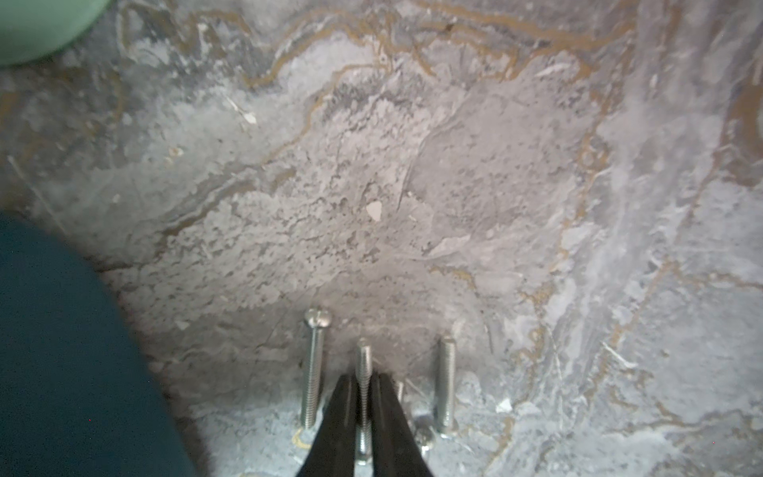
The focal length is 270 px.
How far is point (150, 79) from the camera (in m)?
0.08
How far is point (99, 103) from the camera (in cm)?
8.0
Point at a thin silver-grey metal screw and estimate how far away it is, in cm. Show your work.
Location: (316, 317)
Opposite edges: (302, 426), (319, 309)
Size in the image = √((319 - 302)² + (426 - 309)²) = 118 px
Physical size ≈ 4.4 cm
Distance = focal length × physical size / size in the image = 270 × 4.4 / 118 = 10.1 cm
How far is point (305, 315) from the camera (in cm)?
9.3
